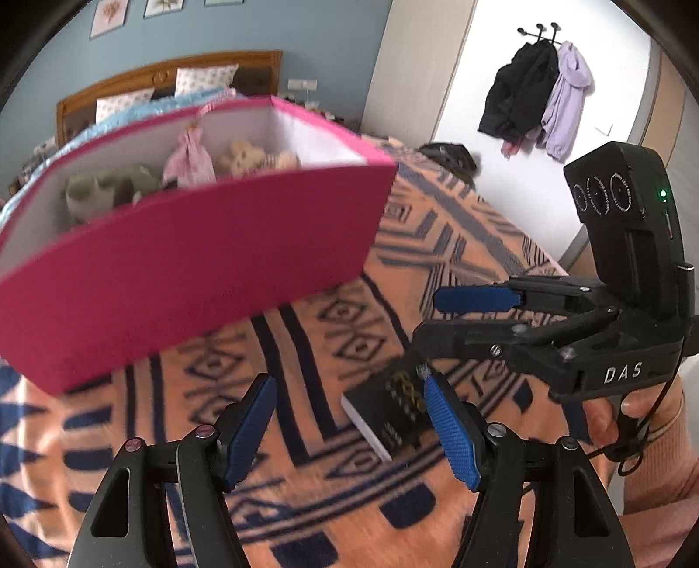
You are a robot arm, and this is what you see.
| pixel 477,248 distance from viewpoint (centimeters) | 31.2 |
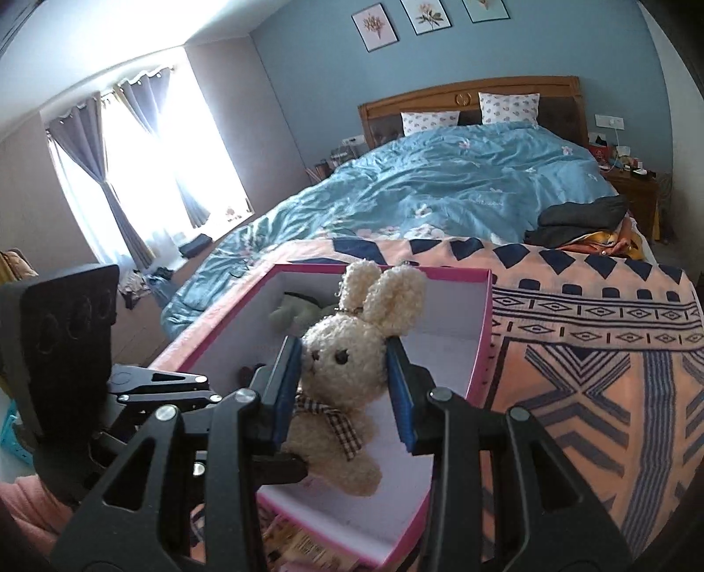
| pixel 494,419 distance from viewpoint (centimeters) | 6.5 |
